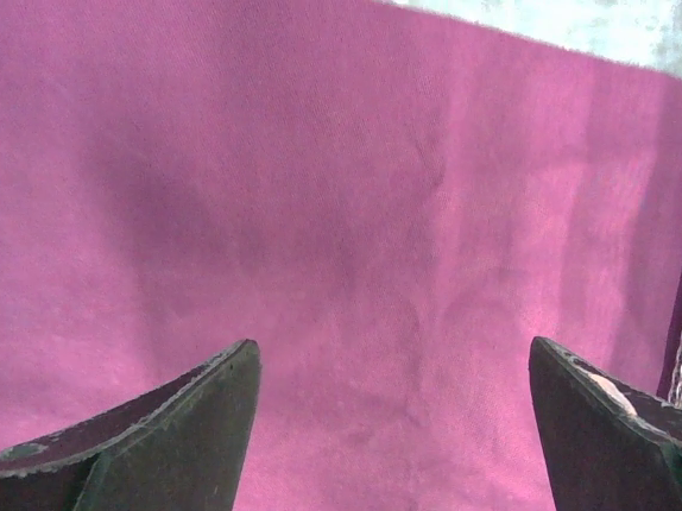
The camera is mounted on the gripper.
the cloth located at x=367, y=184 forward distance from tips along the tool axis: 5.8 cm
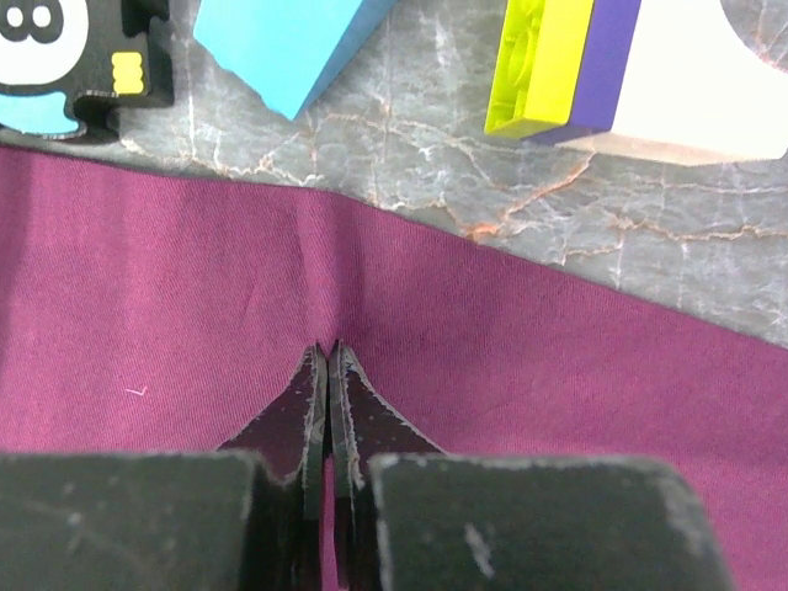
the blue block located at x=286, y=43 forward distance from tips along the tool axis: 3.5 cm
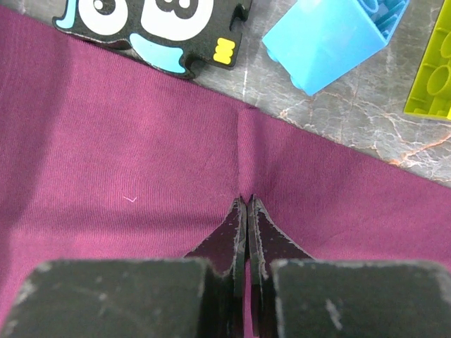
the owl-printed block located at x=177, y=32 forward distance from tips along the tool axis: 3.3 cm
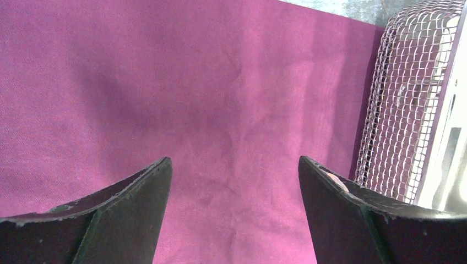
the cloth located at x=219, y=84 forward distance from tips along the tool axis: 5.3 cm
